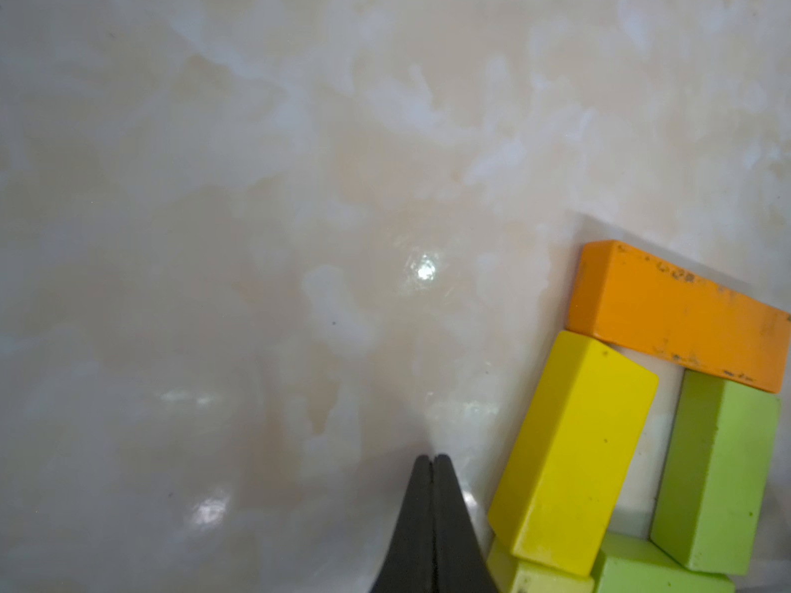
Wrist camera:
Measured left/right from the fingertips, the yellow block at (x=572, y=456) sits 3.9 cm to the right.
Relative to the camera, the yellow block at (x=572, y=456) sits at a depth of 9.5 cm.
